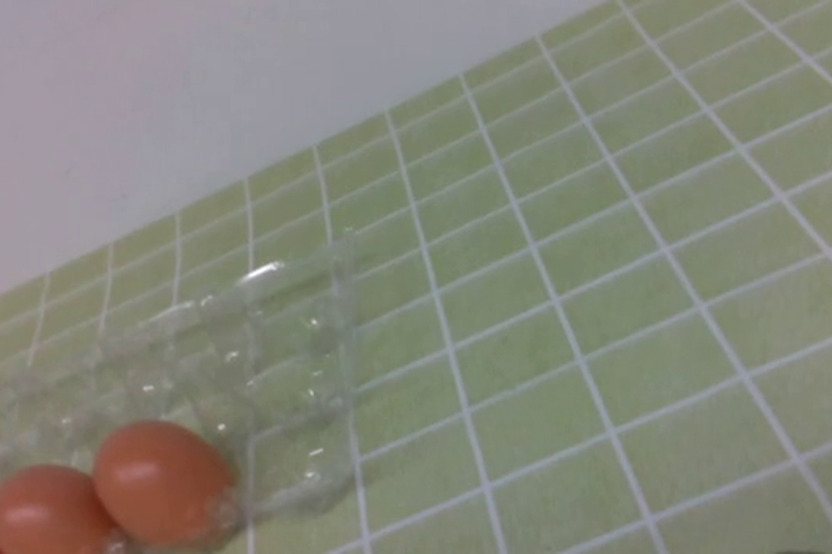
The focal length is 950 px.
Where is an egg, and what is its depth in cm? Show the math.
Location: (165, 484)
Edge pixels: (166, 421), (166, 546)
Size in pixels = 546 − 421 = 125 px
Physical size ≈ 4.6 cm
Distance = focal length × physical size / size in pixels = 950 × 4.6 / 125 = 35.0 cm
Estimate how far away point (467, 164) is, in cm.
48.6
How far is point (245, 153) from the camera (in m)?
0.571
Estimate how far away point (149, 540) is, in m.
0.356
